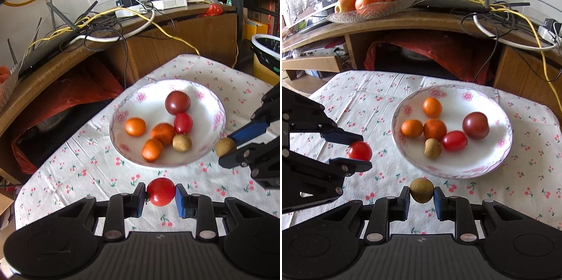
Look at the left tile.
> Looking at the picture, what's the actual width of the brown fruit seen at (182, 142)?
1 in
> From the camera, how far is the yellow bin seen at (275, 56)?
13 in
